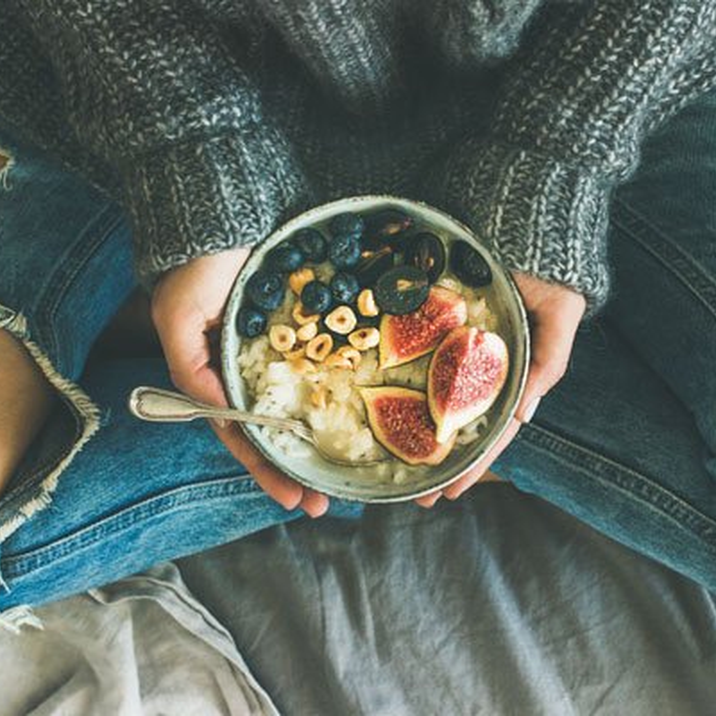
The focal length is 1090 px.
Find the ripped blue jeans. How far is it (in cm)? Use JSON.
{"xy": [595, 443], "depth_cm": 67.6}
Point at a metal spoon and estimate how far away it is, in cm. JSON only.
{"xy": [194, 410], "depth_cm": 55.6}
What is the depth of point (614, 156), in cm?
57.1
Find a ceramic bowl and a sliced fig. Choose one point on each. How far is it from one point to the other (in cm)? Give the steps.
Ceramic bowl: pixel (358, 475), depth ~ 55.3 cm
Sliced fig: pixel (464, 378), depth ~ 52.9 cm
Gap in the image plane ~ 7.2 cm
Depth gap = 55.3 - 52.9 = 2.4 cm
Distance = sqrt(gap in the image plane**2 + depth gap**2) = sqrt(7.2**2 + 2.4**2) = 7.6 cm
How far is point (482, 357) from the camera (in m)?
0.53
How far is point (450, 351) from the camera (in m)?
0.54
